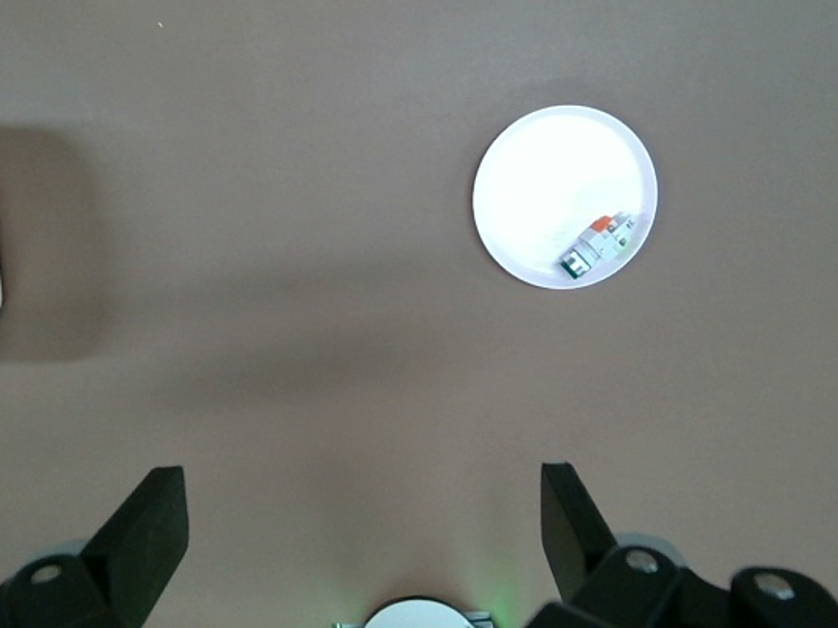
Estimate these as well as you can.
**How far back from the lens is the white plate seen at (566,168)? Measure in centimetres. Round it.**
61

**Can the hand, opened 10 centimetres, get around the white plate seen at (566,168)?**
No

